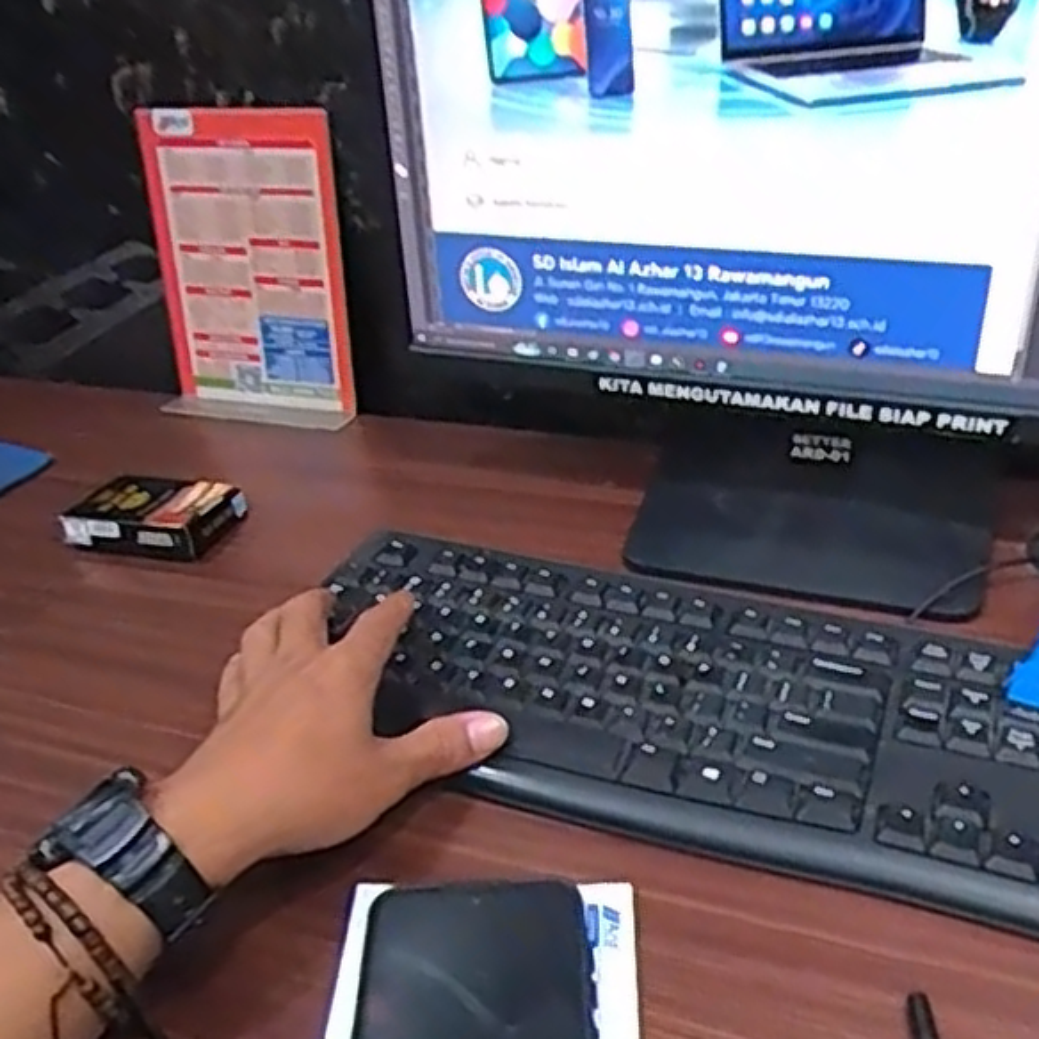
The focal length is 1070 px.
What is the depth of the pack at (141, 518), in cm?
66.0
